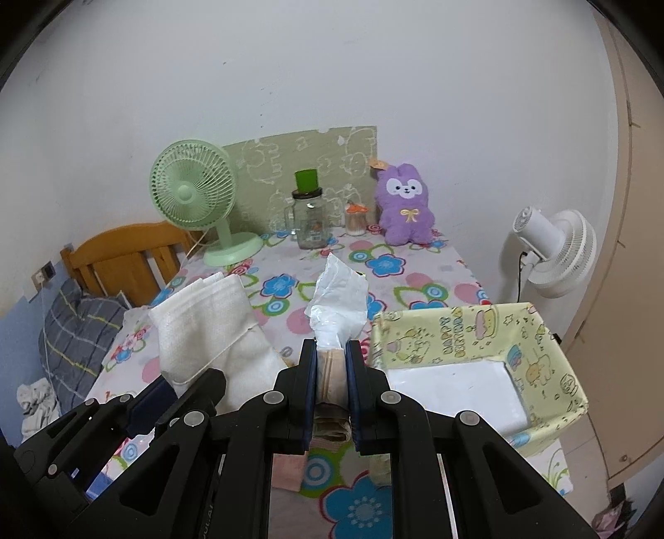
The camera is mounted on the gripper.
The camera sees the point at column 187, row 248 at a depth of 732 mm.
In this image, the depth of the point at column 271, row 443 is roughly 64 mm.
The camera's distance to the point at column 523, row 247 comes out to 721 mm.
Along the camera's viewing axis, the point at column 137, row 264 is 784 mm out.
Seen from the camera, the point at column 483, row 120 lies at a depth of 515 mm.
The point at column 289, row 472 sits 201 mm from the camera.
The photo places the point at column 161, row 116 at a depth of 523 mm.
